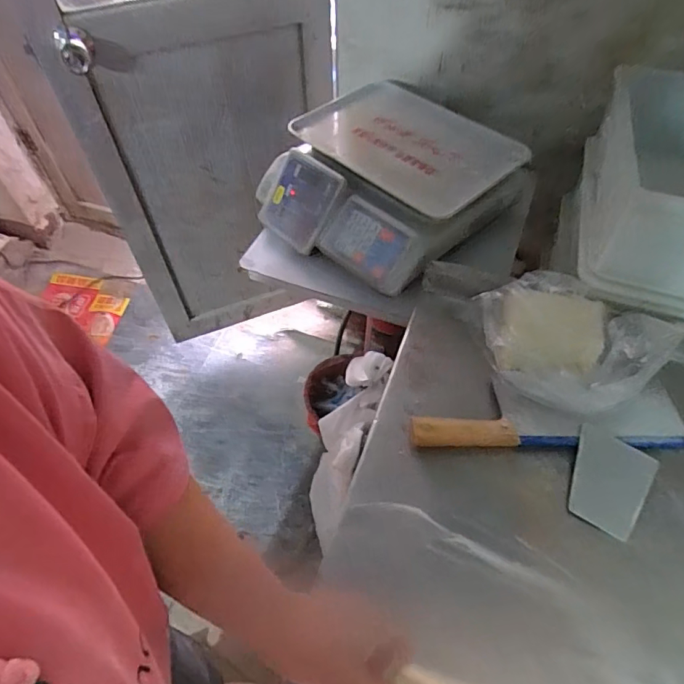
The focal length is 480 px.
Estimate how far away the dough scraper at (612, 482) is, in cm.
51.3
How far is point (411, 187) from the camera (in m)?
0.725
